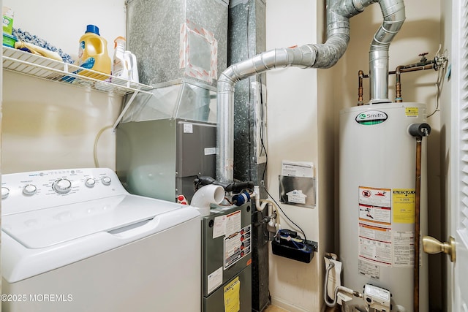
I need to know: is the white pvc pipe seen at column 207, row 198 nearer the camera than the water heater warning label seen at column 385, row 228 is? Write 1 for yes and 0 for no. 1
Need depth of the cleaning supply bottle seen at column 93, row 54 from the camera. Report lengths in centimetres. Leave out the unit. 126.7
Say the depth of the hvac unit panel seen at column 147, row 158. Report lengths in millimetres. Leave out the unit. 1387
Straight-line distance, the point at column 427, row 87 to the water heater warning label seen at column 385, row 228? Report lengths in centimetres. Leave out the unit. 100.9
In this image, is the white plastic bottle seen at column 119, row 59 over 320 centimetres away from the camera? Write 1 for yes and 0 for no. 0
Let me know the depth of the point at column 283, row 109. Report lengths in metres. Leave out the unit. 1.730
